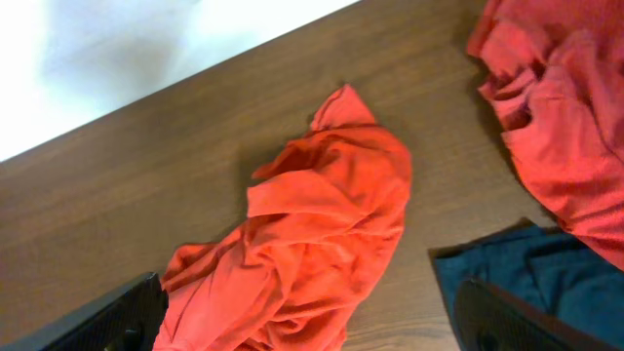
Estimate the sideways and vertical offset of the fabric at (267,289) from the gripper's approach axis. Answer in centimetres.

You'd move 4.9 centimetres to the left and 19.8 centimetres down.

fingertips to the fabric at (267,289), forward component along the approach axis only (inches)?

8.0 inches along the approach axis.

